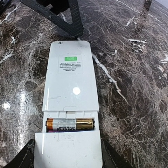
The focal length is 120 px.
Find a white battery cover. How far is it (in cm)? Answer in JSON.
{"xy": [68, 150], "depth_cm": 8.5}
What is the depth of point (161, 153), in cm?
9.0
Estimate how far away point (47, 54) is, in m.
0.176
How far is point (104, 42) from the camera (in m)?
0.187
